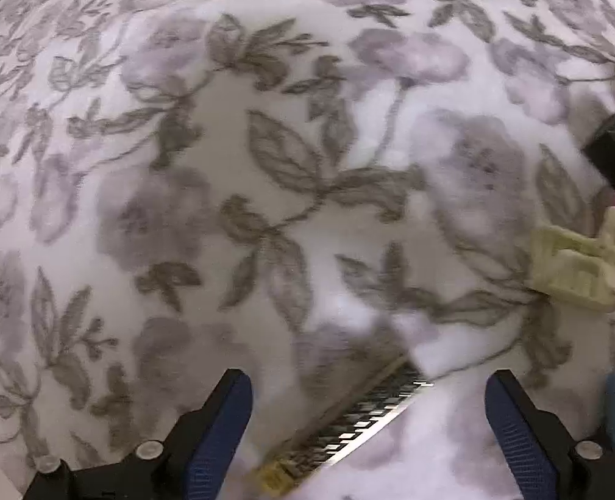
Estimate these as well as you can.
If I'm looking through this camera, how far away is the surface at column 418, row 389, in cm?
14.2
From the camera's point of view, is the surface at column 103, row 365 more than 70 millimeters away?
Yes
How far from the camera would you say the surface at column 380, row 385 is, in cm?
14.3
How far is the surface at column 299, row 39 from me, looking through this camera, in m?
0.199
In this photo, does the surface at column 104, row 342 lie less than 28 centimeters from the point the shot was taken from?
Yes
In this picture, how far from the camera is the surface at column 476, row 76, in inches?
7.1
